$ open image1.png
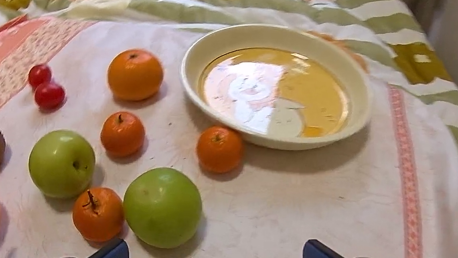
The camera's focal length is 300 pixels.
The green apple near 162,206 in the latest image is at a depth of 17.7 cm.
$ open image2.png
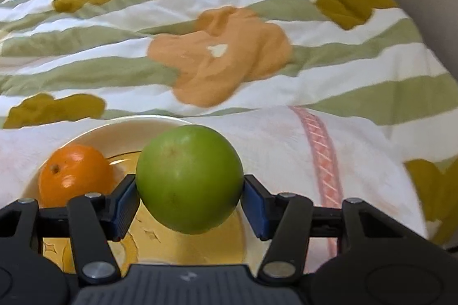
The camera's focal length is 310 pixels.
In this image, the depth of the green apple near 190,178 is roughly 11.4 cm.
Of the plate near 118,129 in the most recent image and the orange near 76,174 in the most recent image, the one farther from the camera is the plate.
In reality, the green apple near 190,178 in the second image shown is 4.4 cm wide.
